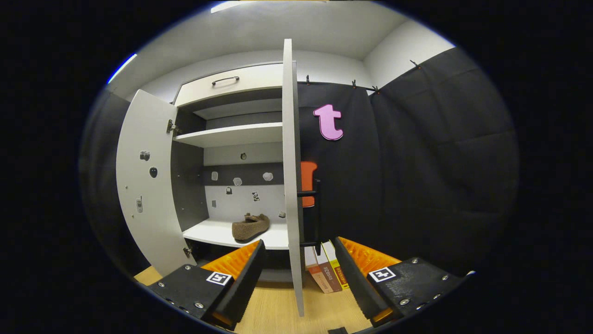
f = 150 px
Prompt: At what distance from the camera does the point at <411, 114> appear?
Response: ~64.3 cm.

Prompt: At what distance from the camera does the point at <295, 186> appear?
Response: ~17.9 cm.

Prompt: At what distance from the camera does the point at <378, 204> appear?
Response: ~85.0 cm.

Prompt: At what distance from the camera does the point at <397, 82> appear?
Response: ~67.5 cm.

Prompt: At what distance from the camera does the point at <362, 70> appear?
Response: ~139.2 cm.

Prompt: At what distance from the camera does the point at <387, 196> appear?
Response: ~84.7 cm.

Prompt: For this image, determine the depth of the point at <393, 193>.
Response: ~80.1 cm.

